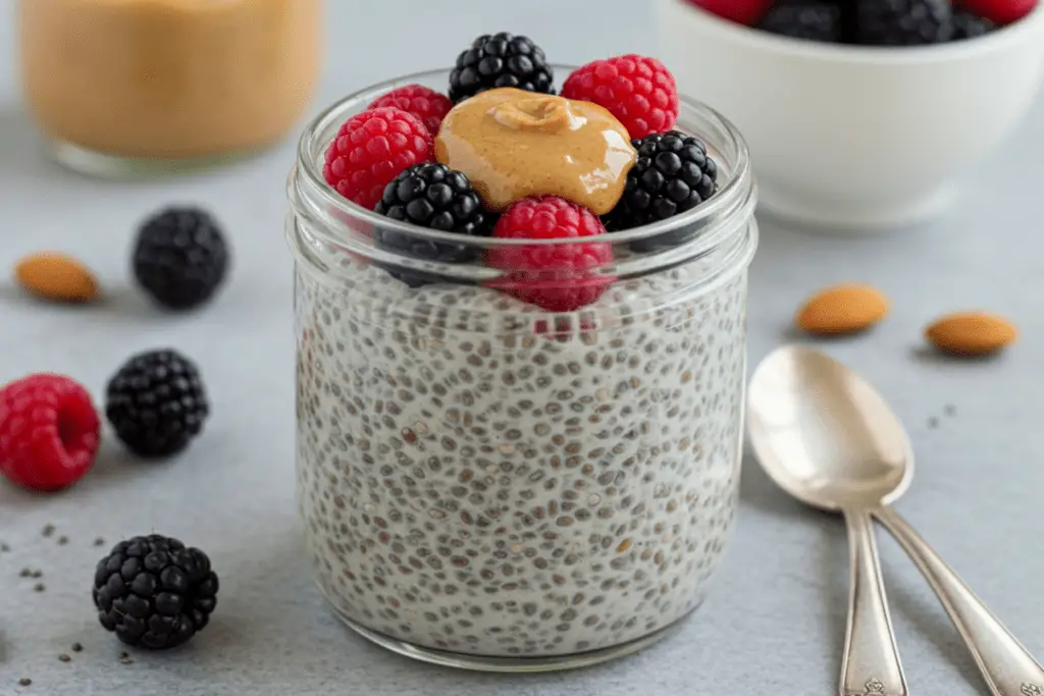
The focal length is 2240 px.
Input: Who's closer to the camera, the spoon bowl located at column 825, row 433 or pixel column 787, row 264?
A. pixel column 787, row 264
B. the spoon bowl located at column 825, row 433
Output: B
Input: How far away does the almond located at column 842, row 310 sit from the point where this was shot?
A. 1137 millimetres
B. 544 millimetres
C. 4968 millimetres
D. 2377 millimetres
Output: B
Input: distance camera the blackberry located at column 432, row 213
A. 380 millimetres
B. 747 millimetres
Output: A
